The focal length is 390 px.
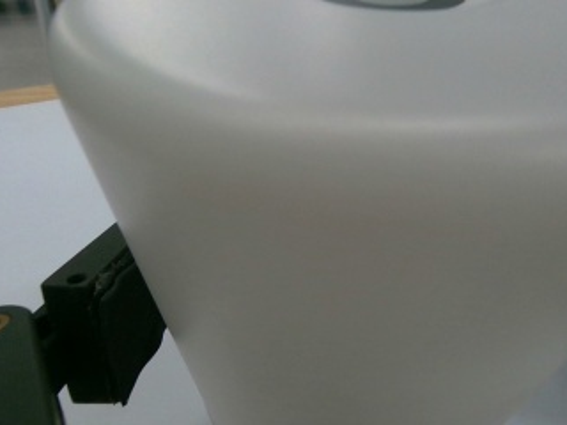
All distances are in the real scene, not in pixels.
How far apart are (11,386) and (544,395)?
7.70 inches

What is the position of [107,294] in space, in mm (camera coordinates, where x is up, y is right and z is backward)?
(-15, -31, -71)

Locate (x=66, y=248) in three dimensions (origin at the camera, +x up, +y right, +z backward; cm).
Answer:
(-2.1, -12.2, -22.5)

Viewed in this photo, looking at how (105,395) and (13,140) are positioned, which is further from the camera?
(13,140)

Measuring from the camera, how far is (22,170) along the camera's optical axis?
280 mm

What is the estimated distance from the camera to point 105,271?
7.3 centimetres

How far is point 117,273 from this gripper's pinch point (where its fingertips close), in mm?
61

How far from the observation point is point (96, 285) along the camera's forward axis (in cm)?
7.0

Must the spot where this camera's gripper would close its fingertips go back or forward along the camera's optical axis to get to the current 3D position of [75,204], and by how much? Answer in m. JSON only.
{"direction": "forward", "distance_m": 0.143}

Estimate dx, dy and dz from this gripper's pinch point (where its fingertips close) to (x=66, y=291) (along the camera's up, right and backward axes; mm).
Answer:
(-12, -55, 42)

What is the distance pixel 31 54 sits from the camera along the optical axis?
233.4 centimetres

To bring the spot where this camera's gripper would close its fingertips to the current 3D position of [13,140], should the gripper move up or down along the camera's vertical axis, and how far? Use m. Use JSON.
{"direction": "up", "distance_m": 0.057}

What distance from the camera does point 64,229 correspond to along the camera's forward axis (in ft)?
0.78

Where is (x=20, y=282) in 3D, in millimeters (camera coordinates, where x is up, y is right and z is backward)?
(-36, -135, -206)

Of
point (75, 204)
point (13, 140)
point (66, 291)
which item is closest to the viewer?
point (66, 291)

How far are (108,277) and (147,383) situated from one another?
115 millimetres

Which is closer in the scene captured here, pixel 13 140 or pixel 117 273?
pixel 117 273

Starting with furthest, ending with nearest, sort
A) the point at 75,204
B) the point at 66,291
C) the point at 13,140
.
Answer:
the point at 13,140 > the point at 75,204 > the point at 66,291

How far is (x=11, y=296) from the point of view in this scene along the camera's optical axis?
19.9cm

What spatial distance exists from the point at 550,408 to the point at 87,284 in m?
0.19

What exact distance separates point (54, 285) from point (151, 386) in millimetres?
115

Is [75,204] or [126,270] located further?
[75,204]

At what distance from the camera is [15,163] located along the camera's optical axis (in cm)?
28.5

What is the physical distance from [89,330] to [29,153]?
281 mm

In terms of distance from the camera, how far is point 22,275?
0.21 m

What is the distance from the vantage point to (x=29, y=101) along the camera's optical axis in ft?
1.25

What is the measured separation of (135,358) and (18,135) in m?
0.31
